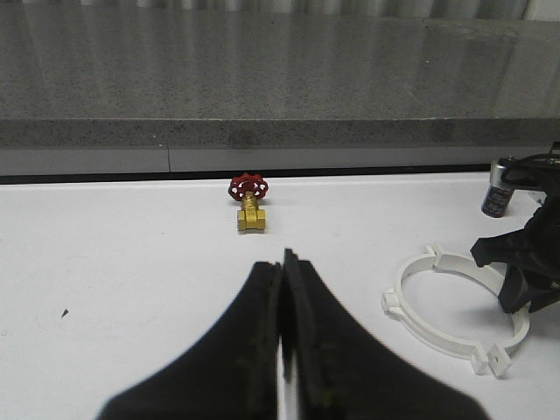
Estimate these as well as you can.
Prompt: Of the point at (282,294) and the point at (379,338), which one is farther from the camera?
Response: point at (379,338)

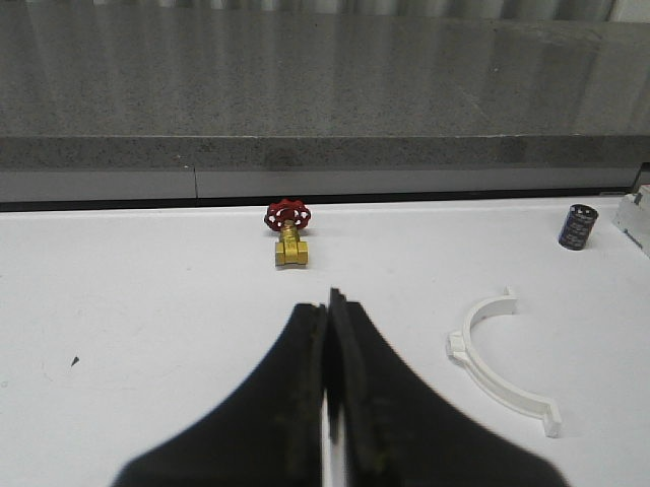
Prompt: Of the point at (218,177) and the point at (461,403), which one is farther from the camera?
Response: point at (218,177)

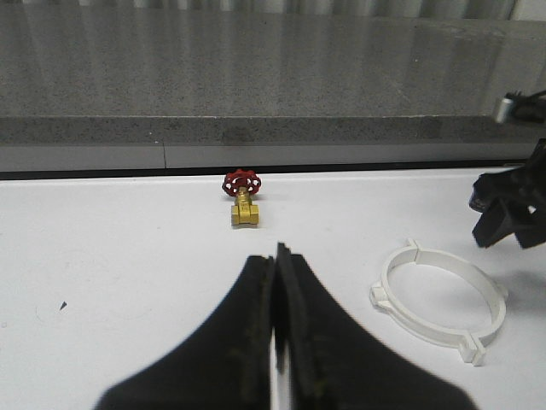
Prompt: Of the point at (114,194) and the point at (479,43), which one is farther from the camera?
Response: point at (479,43)

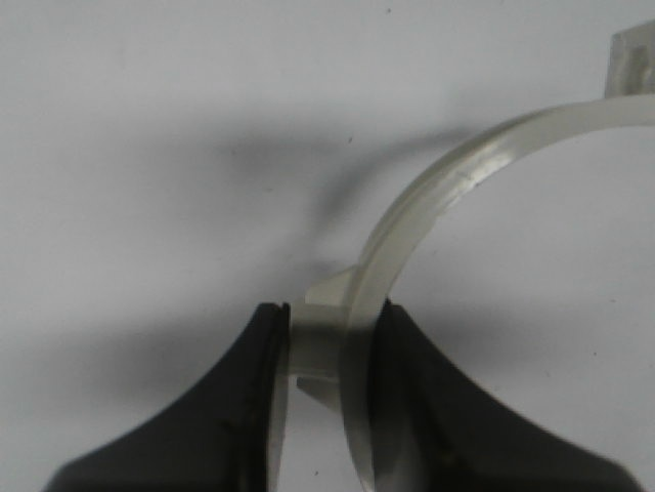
Prompt: Of the point at (623,362) and the point at (396,210), which one is farther from the camera?
Response: point at (623,362)

